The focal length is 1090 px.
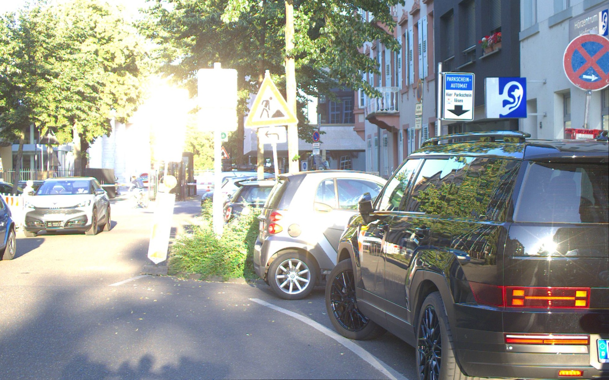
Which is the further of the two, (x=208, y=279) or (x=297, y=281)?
(x=208, y=279)

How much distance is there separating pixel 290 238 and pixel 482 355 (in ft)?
22.6

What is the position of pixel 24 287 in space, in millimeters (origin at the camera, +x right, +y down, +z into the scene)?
(-3779, 1365, 14784)

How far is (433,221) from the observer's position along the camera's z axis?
7.53 meters

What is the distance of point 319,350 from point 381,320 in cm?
73

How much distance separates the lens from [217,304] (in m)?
12.6

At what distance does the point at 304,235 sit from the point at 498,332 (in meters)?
6.90

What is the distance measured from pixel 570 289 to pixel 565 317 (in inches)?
7.1

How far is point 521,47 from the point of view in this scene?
23186 millimetres

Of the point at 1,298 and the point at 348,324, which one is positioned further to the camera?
the point at 1,298

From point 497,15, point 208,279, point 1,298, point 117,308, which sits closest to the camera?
point 117,308

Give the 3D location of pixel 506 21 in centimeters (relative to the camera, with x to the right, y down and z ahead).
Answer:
(476, -382, 2538)

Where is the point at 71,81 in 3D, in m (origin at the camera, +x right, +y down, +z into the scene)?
(-8.93, -4.01, 41.93)

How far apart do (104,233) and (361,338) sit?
20.5m

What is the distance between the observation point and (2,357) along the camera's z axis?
349 inches

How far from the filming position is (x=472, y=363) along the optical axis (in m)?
6.34

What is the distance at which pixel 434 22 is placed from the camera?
34.2m

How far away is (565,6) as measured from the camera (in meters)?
20.9

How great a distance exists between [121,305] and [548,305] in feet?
24.1

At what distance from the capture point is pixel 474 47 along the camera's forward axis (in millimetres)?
28472

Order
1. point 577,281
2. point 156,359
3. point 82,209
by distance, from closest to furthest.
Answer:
point 577,281
point 156,359
point 82,209

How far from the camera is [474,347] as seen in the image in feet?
20.4
